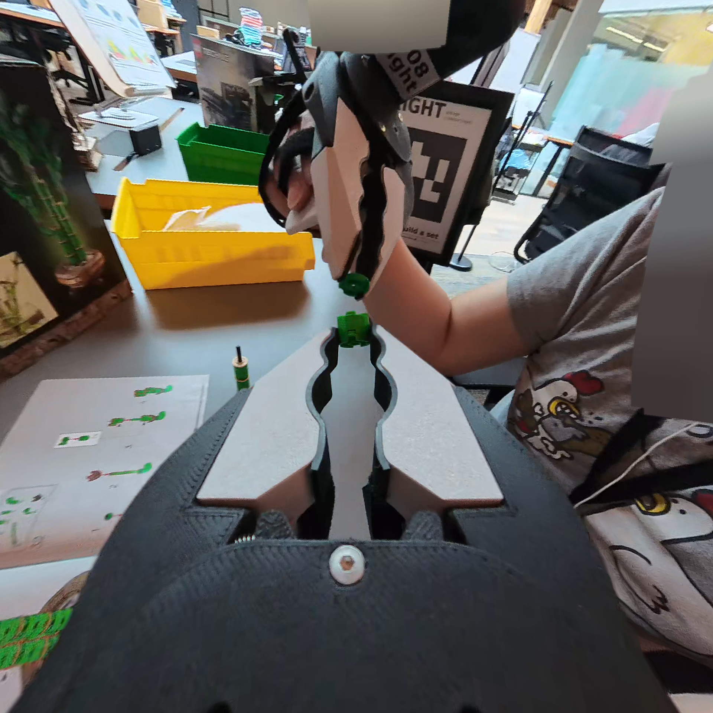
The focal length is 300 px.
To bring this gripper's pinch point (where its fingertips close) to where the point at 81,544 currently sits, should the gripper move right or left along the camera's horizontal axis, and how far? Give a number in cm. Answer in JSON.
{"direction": "left", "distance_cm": 22.5}

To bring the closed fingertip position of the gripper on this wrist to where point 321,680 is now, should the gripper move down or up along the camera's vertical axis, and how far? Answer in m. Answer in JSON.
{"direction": "down", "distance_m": 0.057}

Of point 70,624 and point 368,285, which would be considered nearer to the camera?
point 70,624

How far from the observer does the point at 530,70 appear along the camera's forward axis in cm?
463.6

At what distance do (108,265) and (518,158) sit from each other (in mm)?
4844

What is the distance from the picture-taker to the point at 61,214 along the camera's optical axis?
1.127 feet

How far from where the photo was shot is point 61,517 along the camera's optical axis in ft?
0.833

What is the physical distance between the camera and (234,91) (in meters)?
0.916

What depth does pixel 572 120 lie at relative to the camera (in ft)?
14.665

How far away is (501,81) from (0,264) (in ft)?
14.332

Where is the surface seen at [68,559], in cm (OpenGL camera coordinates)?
(-23.0, -16.2, -23.9)

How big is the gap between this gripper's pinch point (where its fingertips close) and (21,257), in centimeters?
40.1

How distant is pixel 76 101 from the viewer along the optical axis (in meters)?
3.629

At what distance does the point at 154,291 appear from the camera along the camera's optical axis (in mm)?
485

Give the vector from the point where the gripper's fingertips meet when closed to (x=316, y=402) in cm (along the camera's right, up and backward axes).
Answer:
(-1.2, -3.0, 5.4)

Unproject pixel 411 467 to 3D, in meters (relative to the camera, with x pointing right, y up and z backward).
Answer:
(0.013, -0.026, -0.070)

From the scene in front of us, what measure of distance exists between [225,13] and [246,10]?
0.513 meters

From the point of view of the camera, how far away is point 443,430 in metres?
0.080

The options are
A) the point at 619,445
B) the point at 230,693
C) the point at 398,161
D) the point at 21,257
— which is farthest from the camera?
the point at 21,257

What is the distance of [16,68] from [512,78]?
14.018 feet

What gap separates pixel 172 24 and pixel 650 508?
772.3 cm

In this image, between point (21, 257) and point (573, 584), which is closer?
point (573, 584)

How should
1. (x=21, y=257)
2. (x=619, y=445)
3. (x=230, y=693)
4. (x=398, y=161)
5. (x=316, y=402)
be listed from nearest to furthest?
(x=230, y=693)
(x=316, y=402)
(x=398, y=161)
(x=619, y=445)
(x=21, y=257)

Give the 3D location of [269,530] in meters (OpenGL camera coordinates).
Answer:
(-0.017, -0.034, -0.058)

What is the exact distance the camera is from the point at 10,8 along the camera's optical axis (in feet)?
8.380

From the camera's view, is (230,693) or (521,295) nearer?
(230,693)
